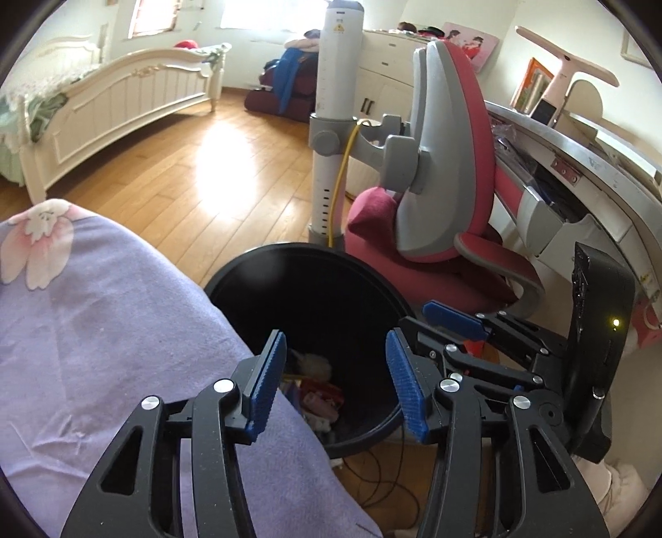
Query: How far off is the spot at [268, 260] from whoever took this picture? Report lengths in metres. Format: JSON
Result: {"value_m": 0.336}
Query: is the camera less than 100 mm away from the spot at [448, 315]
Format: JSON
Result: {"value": false}
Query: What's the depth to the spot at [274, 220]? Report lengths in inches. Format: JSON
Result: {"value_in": 42.1}
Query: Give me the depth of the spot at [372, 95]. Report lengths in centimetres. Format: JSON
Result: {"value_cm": 168.2}
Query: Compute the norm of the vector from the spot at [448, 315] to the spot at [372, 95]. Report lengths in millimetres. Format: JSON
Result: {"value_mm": 2124}
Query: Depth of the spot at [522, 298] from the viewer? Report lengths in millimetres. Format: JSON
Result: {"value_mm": 366}
